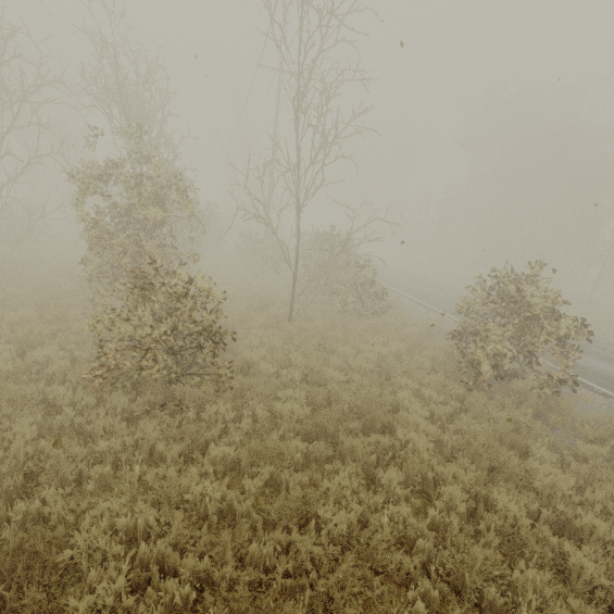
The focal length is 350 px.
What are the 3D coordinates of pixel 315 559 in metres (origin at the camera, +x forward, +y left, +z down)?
(3.95, -0.09, 2.91)

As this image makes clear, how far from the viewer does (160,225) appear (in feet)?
29.2

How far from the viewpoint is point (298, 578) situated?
3703mm

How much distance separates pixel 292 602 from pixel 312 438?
2.92 metres

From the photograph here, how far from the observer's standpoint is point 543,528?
15.7 ft

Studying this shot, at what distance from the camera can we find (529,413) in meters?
7.90

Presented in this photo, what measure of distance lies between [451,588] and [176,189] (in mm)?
9501

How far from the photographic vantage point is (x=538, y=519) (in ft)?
17.8

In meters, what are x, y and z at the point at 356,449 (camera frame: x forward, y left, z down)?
(5.62, -0.79, 2.31)

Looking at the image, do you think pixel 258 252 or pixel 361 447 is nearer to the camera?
pixel 361 447

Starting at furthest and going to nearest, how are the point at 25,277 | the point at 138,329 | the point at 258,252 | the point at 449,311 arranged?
the point at 258,252
the point at 449,311
the point at 25,277
the point at 138,329

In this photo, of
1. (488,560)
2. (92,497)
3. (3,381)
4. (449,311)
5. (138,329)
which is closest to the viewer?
(488,560)

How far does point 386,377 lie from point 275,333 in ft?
11.9

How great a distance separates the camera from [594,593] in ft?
14.2

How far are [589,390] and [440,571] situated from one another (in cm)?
921

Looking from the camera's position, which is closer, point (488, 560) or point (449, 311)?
point (488, 560)

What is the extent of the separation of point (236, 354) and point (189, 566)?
564 centimetres

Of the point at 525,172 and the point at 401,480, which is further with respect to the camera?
the point at 525,172

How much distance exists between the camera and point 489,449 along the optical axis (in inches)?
242

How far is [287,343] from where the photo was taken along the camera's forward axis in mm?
10142

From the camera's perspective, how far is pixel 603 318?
2235 centimetres
